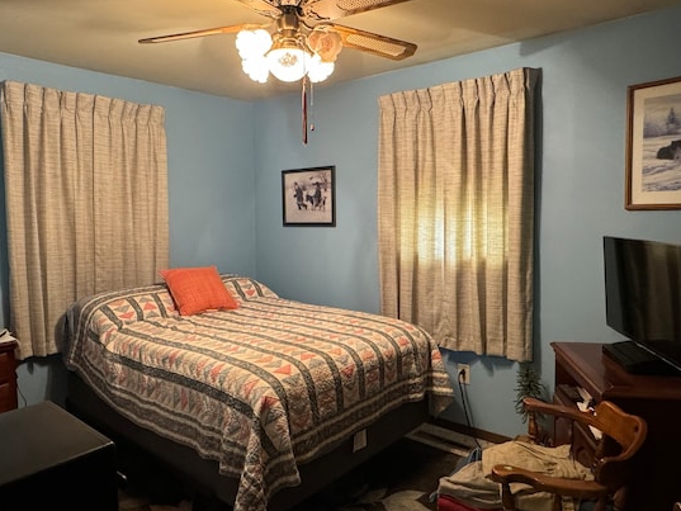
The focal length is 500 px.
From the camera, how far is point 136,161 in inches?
139

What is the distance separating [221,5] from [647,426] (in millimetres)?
2425

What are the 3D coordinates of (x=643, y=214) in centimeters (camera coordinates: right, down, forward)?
(155, -21, 256)

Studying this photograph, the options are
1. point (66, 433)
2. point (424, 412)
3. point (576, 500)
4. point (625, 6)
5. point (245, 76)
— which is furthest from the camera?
point (245, 76)

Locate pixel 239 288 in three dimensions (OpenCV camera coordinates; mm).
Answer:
(-767, 248, 3729)

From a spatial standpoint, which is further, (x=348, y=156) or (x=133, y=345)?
(x=348, y=156)

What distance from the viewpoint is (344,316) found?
10.2ft

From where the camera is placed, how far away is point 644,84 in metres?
2.50

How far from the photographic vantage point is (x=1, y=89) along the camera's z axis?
290cm

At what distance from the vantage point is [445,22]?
2.55m

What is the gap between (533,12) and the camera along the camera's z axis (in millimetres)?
2429

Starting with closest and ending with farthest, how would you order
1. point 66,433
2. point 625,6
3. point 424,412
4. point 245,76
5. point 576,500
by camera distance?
point 66,433 < point 576,500 < point 625,6 < point 424,412 < point 245,76

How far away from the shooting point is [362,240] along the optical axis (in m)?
3.73

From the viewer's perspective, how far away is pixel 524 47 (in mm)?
2884

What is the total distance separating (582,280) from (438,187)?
1008mm

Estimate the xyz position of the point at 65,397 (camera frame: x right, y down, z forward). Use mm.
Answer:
(-1831, 944, 3273)

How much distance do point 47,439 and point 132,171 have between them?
9.24 feet

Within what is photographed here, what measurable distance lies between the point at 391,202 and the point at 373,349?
1.21 m

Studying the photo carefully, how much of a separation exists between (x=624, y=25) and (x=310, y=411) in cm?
246

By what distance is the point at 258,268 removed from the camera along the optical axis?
177 inches

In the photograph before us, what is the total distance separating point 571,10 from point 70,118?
2.98 metres

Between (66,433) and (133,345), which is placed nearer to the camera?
(66,433)

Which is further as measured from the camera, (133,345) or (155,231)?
(155,231)
